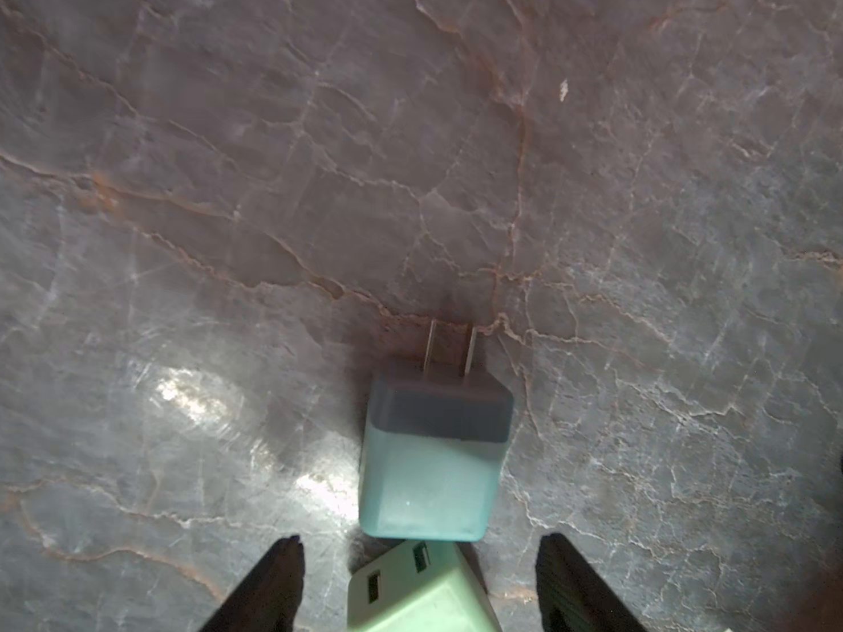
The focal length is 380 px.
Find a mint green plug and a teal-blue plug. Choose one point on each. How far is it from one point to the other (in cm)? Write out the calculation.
Mint green plug: at (428, 614), depth ≈ 11.9 cm
Teal-blue plug: at (431, 460), depth ≈ 10.9 cm
Gap across the image ≈ 4.8 cm
Depth gap = 11.9 − 10.9 = 1.0 cm
Distance = √(gap across the image² + depth gap²) = √(4.8² + 1.0²) = 4.9 cm
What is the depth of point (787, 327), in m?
0.155
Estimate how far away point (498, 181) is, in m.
0.126
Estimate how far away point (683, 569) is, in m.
0.167
